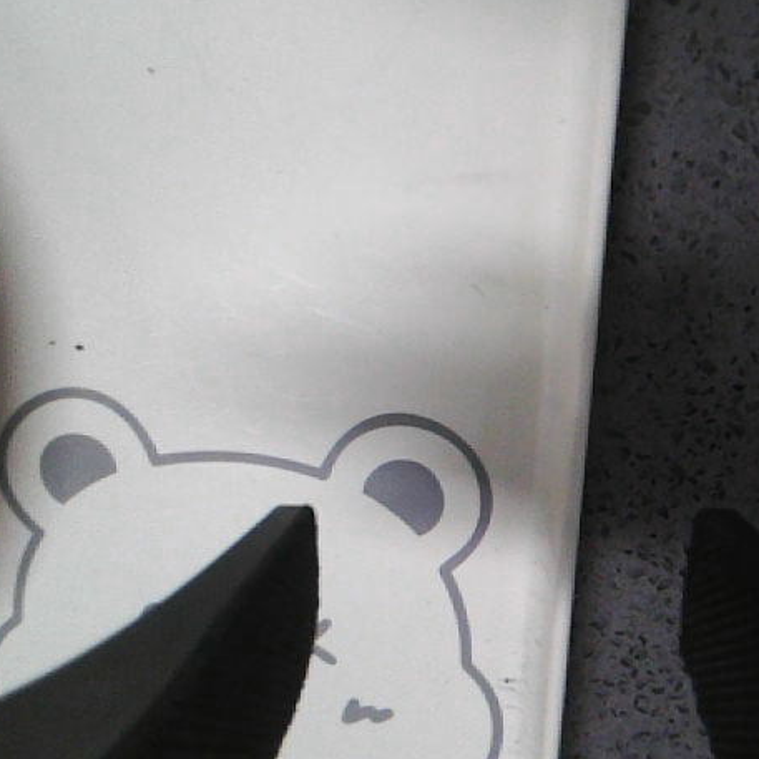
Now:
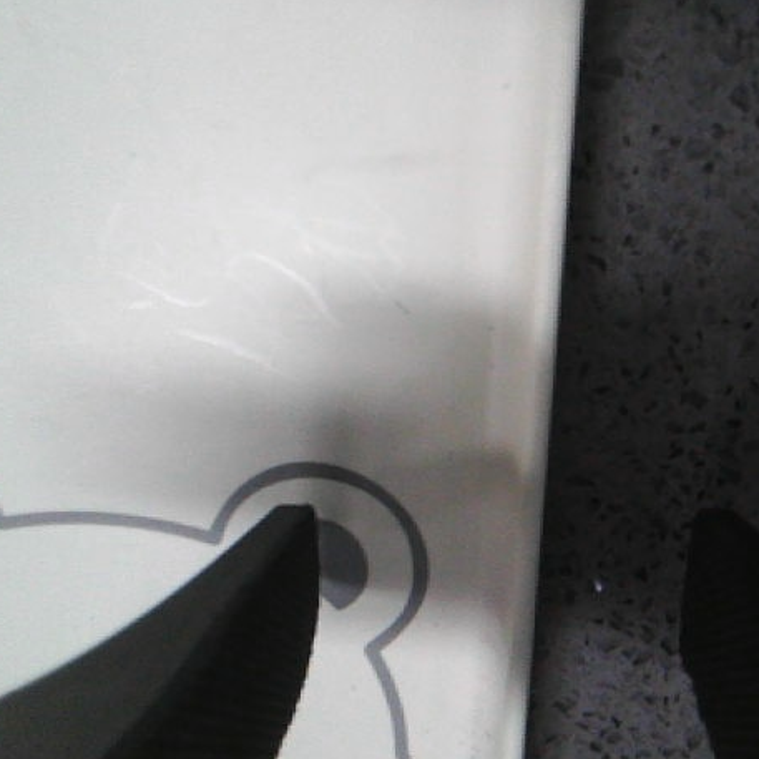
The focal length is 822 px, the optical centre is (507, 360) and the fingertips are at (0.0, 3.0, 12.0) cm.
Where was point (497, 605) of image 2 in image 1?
[547, 534]
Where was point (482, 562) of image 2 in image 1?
[536, 497]
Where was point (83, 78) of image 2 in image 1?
[245, 115]
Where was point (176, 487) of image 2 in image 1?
[295, 432]
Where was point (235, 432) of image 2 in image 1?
[344, 388]
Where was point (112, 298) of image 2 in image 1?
[255, 282]
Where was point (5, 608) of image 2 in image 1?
[153, 532]
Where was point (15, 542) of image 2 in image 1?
[166, 476]
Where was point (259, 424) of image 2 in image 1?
[364, 382]
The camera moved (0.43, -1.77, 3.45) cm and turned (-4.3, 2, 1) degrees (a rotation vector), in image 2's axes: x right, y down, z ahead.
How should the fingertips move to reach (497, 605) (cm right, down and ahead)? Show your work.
Same point in image 1: (547, 534)
Lens distortion: small
Without the rotation = (547, 534) rotated by (4.3, -2, -1) degrees = (520, 470)
Parallax in y = 470 − 605 = -135 px
Pixels from centre = 470 − 360 = 110 px
Depth = (focal length × move down − pixels from centre × move ahead) ÷ parallax = (822 × (-1.77) − 110 × 3.45) ÷ (-135) = (-1454.94 − 379.5) ÷ (-135) = -1834.44 ÷ (-135) = 13.6 cm
Right of the camera = (x − centre x) × depth ÷ focal length = (497 − 507) × 13.6 ÷ 822 = -0.2 cm
Down from the camera = (y − centre y) × depth ÷ focal length = (605 − 360) × 13.6 ÷ 822 = 4.1 cm
From the fingertips = (right, down, depth) − fingertips = (-0.2, 4.1, 13.6) − (0.0, 3.0, 12.0) = (-0.2, 1.1, 1.6) cm
Is that point where the fingertips would close? maybe
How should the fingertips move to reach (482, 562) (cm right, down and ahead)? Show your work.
Same point in image 1: (536, 497)
Lens distortion: small
Without the rotation = (536, 497) rotated by (4.3, -2, -1) degrees = (509, 434)
Parallax in y = 434 − 562 = -128 px
Pixels from centre = 434 − 360 = 74 px
Depth = (focal length × move down − pixels from centre × move ahead) ÷ parallax = (822 × (-1.77) − 74 × 3.45) ÷ (-128) = (-1454.94 − 255.3) ÷ (-128) = -1710.24 ÷ (-128) = 13.4 cm
Right of the camera = (x − centre x) × depth ÷ focal length = (482 − 507) × 13.4 ÷ 822 = -0.4 cm
Down from the camera = (y − centre y) × depth ÷ focal length = (562 − 360) × 13.4 ÷ 822 = 3.3 cm
From the fingertips = (right, down, depth) − fingertips = (-0.4, 3.3, 13.4) − (0.0, 3.0, 12.0) = (-0.4, 0.3, 1.4) cm
Is that point where the fingertips would close? maybe
